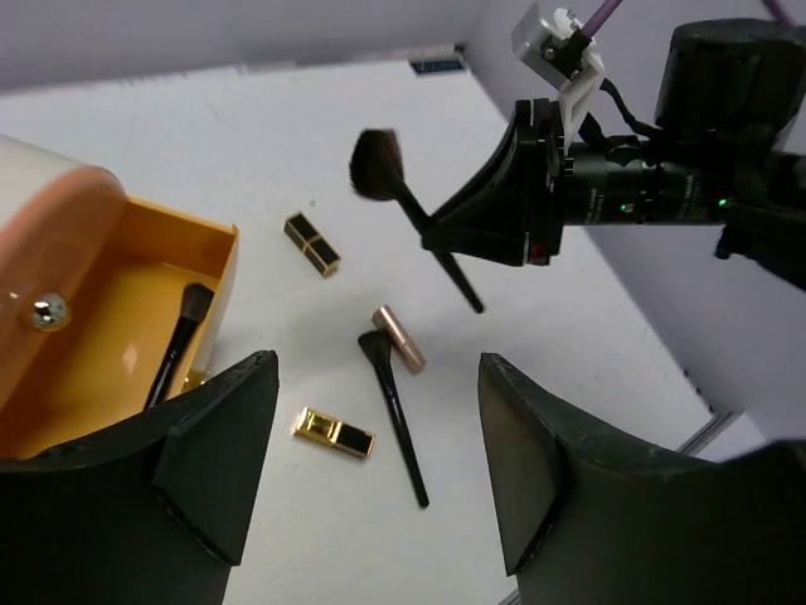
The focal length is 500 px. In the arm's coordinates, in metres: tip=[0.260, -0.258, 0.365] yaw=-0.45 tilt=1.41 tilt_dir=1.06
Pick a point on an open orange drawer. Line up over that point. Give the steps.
Open orange drawer: at (113, 328)
Spot straight below the gripper: (244, 505)
Gap right in the picture ≈ -0.123 m
Gap up in the picture ≈ 0.107 m
Picture right, in the arm's axes = (cos(yaw), sin(yaw)) = (cos(-0.45), sin(-0.45)) = (0.900, -0.435)
Picture up, in the arm's axes = (-sin(yaw), cos(yaw)) = (0.435, 0.900)
Move = gap right × picture right + gap up × picture up = -0.123 × (0.900, -0.435) + 0.107 × (0.435, 0.900) = (-0.064, 0.150) m
Target = tip + move = (0.260, -0.258) + (-0.064, 0.150) = (0.196, -0.108) m
Length of the move = √((-0.064)² + 0.150²) = 0.163 m
Lined up before moving (within 0.02 m)? 0.163 ≥ 0.02, so no
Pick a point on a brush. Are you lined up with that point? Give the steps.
Brush: at (176, 340)
Spot straight below the gripper: (244, 505)
Gap right in the picture ≈ -0.077 m
Gap up in the picture ≈ 0.102 m
Picture right, in the arm's axes = (cos(yaw), sin(yaw)) = (cos(-0.45), sin(-0.45)) = (0.900, -0.435)
Picture up, in the arm's axes = (-sin(yaw), cos(yaw)) = (0.435, 0.900)
Move = gap right × picture right + gap up × picture up = -0.077 × (0.900, -0.435) + 0.102 × (0.435, 0.900) = (-0.025, 0.125) m
Target = tip + move = (0.260, -0.258) + (-0.025, 0.125) = (0.235, -0.133) m
Length of the move = √((-0.025)² + 0.125²) = 0.127 m
Lined up (within 0.02 m)? 0.127 ≥ 0.02, so no
